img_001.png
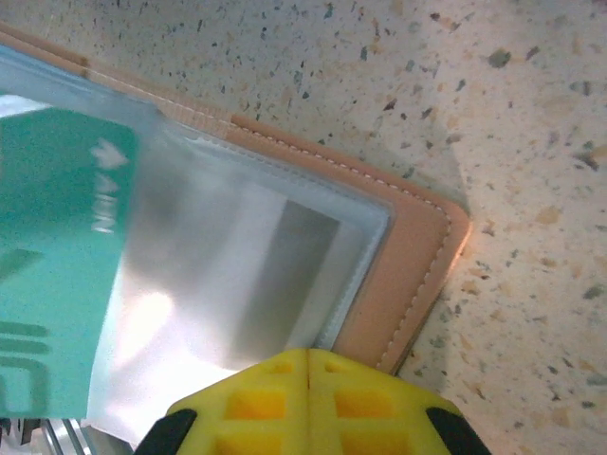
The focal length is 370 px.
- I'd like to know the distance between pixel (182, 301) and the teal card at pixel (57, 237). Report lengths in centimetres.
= 3.4
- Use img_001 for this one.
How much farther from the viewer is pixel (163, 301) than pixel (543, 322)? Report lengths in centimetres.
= 3.5
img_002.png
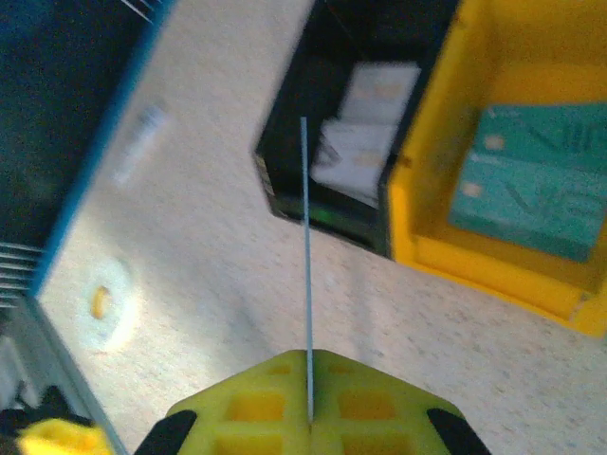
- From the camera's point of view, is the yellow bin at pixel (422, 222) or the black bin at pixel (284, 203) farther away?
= black bin
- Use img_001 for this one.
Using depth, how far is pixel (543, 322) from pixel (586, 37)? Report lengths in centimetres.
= 4.9
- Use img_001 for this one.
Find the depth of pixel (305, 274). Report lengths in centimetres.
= 8.8
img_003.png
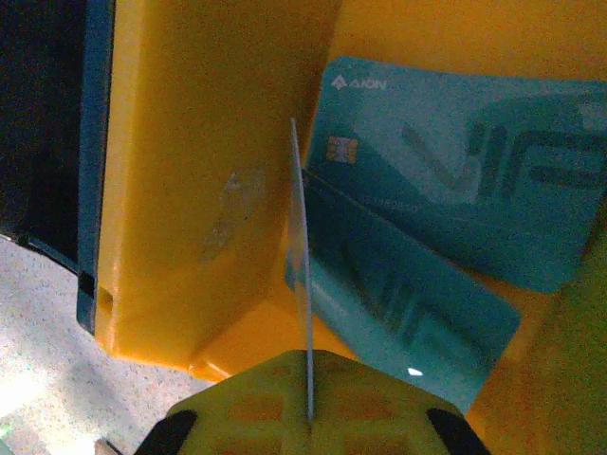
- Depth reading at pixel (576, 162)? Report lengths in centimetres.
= 9.6
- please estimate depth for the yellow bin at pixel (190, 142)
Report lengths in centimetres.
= 9.1
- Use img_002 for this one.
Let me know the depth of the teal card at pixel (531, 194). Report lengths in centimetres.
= 23.4
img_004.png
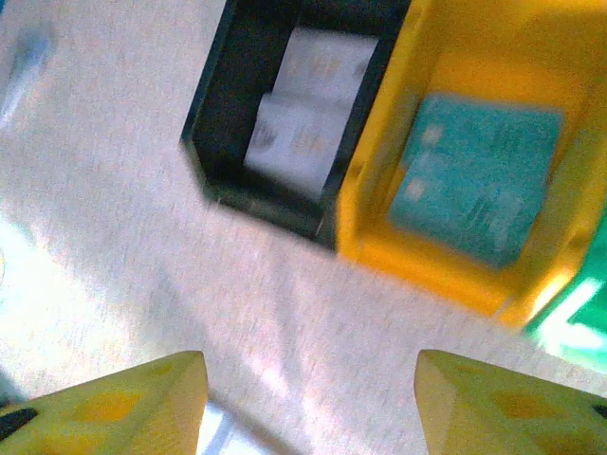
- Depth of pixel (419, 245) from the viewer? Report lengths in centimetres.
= 25.0
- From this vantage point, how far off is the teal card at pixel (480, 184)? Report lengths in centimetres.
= 24.6
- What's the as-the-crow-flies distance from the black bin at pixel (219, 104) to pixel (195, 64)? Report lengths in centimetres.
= 11.6
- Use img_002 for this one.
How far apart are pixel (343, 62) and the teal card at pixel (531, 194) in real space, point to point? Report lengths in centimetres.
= 18.4
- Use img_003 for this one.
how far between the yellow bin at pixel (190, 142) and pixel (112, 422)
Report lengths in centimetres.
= 26.8
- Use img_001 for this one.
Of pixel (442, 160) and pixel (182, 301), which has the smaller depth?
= pixel (442, 160)
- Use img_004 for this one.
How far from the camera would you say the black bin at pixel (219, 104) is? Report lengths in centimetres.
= 26.3
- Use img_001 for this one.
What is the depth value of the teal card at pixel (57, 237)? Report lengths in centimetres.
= 9.1
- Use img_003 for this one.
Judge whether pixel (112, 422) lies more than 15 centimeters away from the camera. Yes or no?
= Yes
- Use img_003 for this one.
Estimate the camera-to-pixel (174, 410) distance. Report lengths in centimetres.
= 6.4
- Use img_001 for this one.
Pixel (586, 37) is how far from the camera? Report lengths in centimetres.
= 6.1
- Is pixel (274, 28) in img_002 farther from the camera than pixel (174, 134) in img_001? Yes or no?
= Yes
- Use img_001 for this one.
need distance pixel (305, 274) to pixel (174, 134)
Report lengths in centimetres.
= 4.7
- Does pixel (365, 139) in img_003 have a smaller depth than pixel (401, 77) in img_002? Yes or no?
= Yes
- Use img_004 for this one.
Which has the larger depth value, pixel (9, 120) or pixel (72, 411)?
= pixel (9, 120)
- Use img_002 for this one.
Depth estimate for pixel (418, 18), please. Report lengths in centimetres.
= 26.1
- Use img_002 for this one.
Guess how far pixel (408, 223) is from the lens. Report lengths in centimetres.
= 22.9
